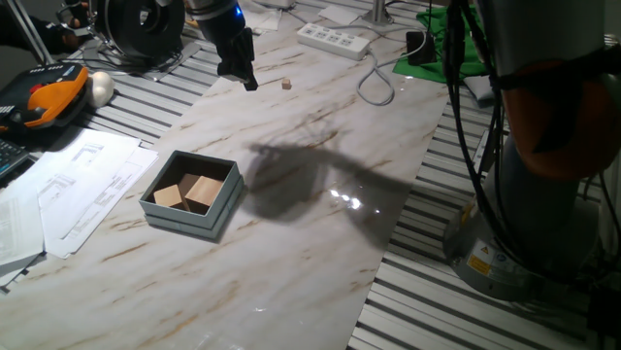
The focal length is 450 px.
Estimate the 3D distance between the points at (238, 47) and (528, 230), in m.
0.548
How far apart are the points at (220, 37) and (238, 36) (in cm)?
5.5
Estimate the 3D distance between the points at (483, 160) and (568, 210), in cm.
14.1
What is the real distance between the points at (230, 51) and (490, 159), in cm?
46.1
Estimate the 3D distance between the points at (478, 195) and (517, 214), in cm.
6.7
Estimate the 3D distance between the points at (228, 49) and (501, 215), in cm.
51.0
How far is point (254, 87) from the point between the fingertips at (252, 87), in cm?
1.7
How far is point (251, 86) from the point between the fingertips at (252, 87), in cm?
1.9
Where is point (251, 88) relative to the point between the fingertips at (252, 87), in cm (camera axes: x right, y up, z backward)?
0.1, -0.7, 2.0
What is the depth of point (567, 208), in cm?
65.7
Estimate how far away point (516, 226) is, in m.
0.671
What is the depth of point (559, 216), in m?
0.656
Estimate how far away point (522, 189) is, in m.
0.667
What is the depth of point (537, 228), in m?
0.663
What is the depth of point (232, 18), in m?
0.716
